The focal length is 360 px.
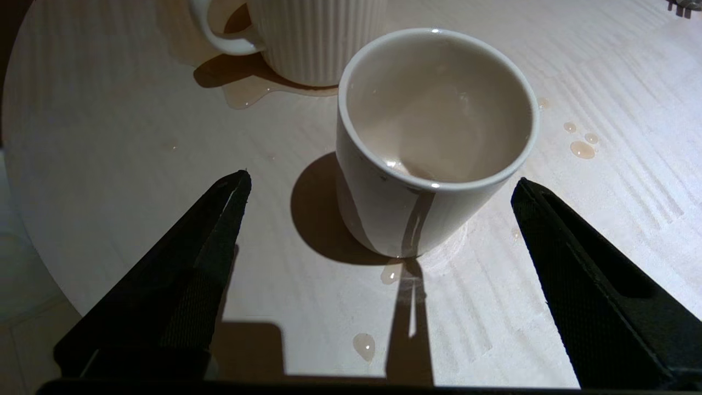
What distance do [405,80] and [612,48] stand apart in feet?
0.895

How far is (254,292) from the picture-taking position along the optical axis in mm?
198

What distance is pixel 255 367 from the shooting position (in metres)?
0.181

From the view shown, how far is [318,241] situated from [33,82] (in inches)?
9.34

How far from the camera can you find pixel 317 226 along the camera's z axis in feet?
0.713

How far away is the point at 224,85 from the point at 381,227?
0.568 feet

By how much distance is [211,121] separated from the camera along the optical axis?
24.7cm

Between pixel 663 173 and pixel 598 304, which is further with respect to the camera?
pixel 663 173

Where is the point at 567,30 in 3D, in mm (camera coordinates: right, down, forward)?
(200, -160, 328)

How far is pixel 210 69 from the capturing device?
0.266 m

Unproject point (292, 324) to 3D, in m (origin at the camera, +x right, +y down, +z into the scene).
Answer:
(-0.031, 0.065, 0.194)

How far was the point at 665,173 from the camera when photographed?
263 mm

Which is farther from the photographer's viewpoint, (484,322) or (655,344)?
(484,322)

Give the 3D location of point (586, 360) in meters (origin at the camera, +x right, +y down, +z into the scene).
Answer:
(0.065, 0.043, 0.098)

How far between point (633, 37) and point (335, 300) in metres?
0.367

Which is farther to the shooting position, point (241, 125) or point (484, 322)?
point (241, 125)

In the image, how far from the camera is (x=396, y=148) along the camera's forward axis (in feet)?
0.681

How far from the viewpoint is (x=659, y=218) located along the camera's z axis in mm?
244

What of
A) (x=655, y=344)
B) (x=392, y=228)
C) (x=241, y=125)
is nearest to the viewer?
(x=655, y=344)

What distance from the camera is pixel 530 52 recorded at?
1.014 ft

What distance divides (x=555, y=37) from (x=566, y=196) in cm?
17.0

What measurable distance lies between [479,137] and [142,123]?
217 mm

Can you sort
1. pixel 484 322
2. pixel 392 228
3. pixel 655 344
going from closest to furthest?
pixel 655 344 → pixel 392 228 → pixel 484 322
